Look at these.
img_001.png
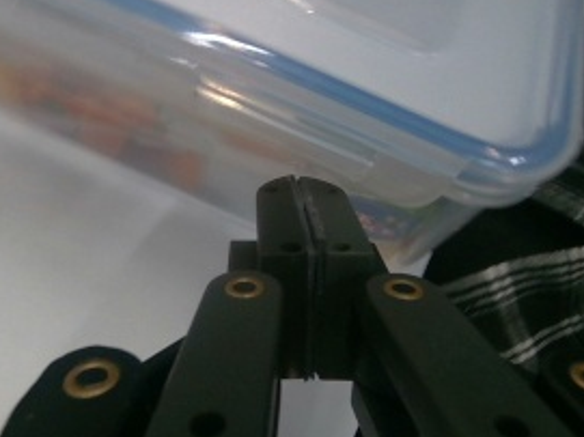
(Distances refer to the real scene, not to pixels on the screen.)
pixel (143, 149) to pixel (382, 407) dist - 11 cm
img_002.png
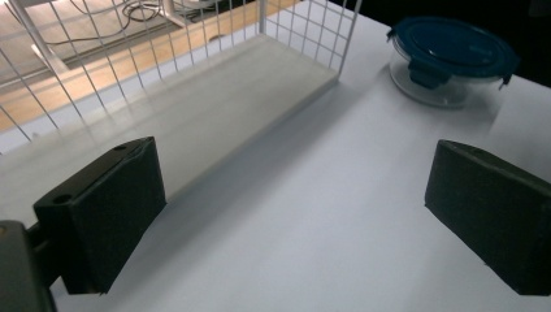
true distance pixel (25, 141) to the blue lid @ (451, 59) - 50 cm
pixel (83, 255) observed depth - 6 cm
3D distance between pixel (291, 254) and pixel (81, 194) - 20 cm
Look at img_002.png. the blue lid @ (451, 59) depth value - 34 cm
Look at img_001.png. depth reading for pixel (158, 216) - 14 cm
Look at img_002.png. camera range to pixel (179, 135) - 30 cm
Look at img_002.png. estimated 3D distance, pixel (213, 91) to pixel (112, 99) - 12 cm
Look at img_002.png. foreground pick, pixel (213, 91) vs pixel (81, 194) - pixel (81, 194)
